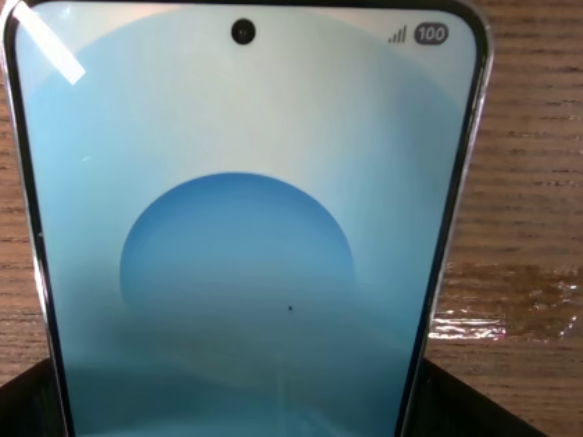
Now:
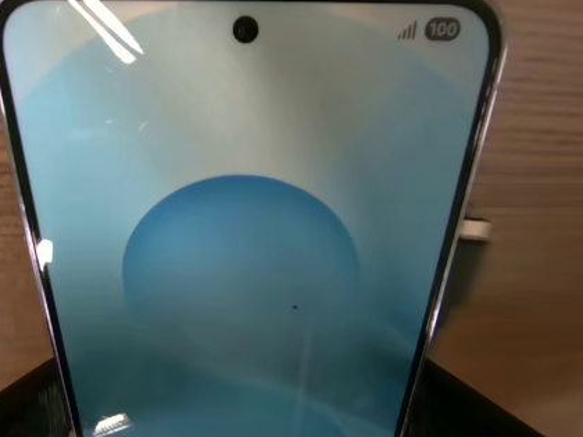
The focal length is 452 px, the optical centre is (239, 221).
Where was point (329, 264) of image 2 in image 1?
moved
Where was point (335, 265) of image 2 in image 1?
moved
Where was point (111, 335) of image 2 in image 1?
moved
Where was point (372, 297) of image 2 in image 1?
moved
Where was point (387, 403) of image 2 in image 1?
moved
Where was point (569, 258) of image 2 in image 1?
out of view
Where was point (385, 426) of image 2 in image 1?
moved
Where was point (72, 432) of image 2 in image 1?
on the gripper
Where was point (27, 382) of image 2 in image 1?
on the gripper
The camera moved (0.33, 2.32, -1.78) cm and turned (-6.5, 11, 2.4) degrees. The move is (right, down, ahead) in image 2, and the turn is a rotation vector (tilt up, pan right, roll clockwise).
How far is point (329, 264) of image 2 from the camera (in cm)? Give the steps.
Same point in image 1: it moved, so can't triangulate
Depth ≈ 7.4 cm
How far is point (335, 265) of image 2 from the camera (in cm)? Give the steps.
Same point in image 1: it moved, so can't triangulate
Depth ≈ 7.5 cm
